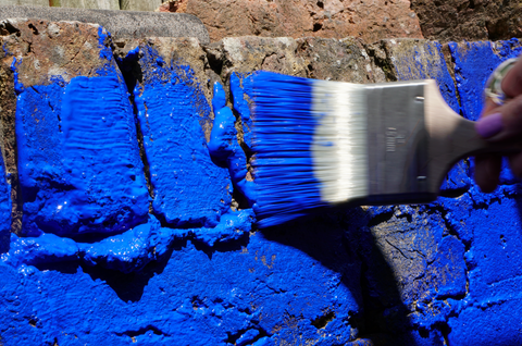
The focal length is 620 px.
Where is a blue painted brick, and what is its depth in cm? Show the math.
Position in the image: (179, 144)
Opposite edges: (151, 48), (199, 224)
Span in the image = sqrt((199 - 151)**2 + (224 - 48)**2) = 182 px
Actual span ~ 10.8 cm
Distance = focal length * actual span / span in the image = 620 * 10.8 / 182 = 36.8 cm
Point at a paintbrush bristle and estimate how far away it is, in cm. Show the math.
Position in the image: (307, 145)
Opposite edges: (299, 215), (313, 79)
Span in the image = sqrt((313 - 299)**2 + (215 - 79)**2) = 137 px
Actual span ~ 8.2 cm
Distance = focal length * actual span / span in the image = 620 * 8.2 / 137 = 37.1 cm
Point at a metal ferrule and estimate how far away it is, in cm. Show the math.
Position in the image: (397, 143)
Opposite edges: (395, 83), (401, 201)
Span in the image = sqrt((401 - 395)**2 + (201 - 83)**2) = 118 px
Actual span ~ 6.7 cm
Distance = focal length * actual span / span in the image = 620 * 6.7 / 118 = 35.2 cm
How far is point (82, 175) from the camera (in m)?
0.34
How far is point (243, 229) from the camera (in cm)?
37.6
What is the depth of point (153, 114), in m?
0.37
